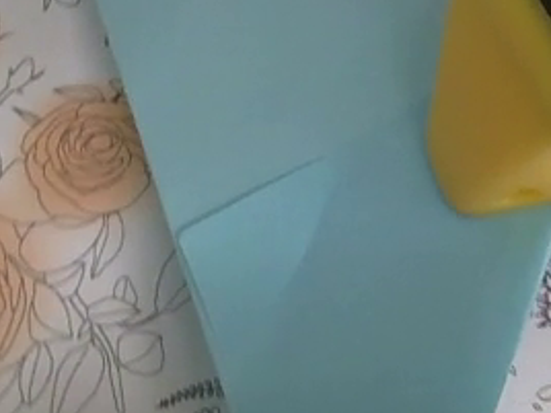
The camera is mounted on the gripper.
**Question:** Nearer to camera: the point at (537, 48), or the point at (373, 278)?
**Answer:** The point at (537, 48).

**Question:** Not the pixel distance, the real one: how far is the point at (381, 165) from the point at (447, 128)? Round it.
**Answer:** 2 centimetres.

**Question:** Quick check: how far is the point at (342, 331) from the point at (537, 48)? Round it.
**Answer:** 6 centimetres.

